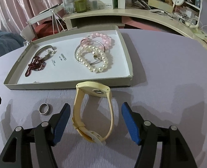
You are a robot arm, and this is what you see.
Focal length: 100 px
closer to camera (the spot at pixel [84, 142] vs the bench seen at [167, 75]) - the spot at pixel [84, 142]
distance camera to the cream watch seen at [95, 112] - 5.3 inches
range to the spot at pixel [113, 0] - 18.2 inches
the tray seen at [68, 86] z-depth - 5.8 inches
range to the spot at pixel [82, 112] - 5.3 inches
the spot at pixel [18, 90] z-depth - 6.5 inches
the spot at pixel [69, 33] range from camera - 9.9 inches
